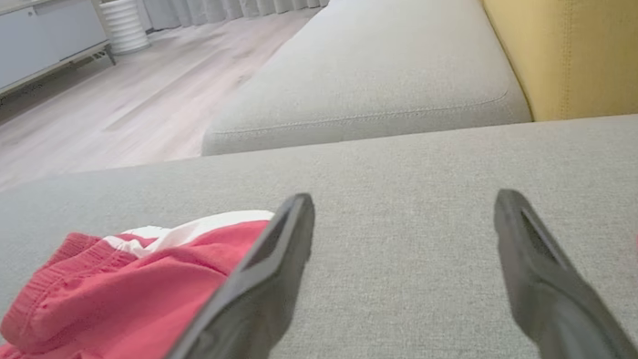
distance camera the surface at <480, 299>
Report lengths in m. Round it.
0.28 meters
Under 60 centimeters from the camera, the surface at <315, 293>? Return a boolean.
true
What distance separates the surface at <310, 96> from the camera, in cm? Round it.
78 centimeters
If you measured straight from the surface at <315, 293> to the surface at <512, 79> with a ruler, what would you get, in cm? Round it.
57 centimeters
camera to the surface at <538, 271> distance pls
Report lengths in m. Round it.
0.08 meters
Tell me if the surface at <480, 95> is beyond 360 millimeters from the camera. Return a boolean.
true
